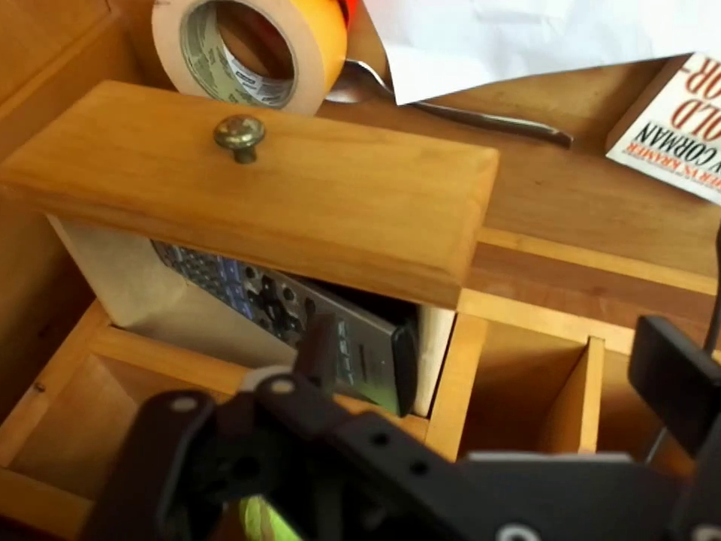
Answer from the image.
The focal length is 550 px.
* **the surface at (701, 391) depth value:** 0.124m
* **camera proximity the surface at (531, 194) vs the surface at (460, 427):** the surface at (460, 427)
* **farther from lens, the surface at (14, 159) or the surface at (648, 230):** the surface at (648, 230)
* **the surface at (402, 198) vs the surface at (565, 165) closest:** the surface at (402, 198)
